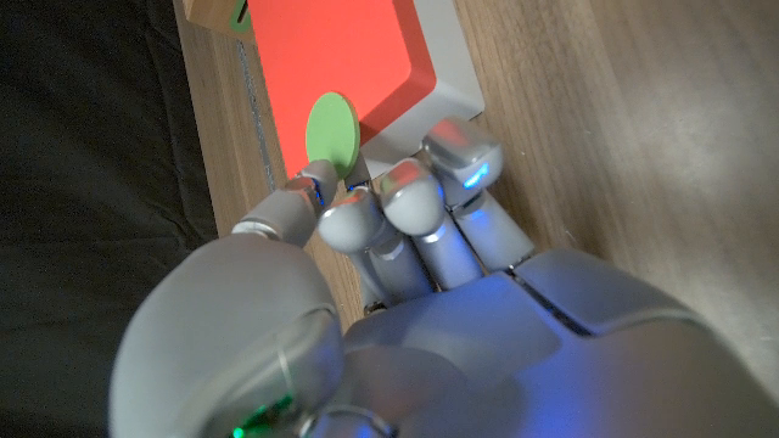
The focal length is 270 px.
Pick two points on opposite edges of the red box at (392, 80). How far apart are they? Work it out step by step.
Real size ~ 15.3 cm
Opposite edges: (266, 88), (475, 76)
Apparent size = sqrt((475 - 266)**2 + (88 - 76)**2) = 209 px
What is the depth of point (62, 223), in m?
0.428
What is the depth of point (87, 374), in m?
0.413
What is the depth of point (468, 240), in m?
0.095
